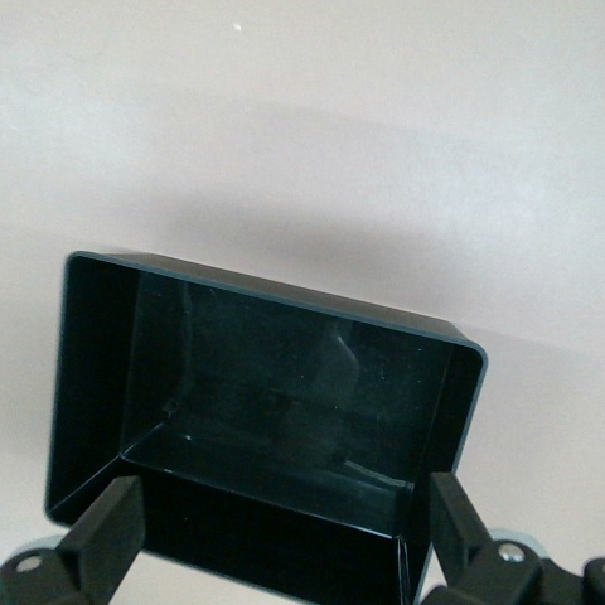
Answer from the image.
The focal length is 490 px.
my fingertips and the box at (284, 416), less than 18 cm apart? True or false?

False.

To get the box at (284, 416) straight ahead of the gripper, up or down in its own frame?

Down.

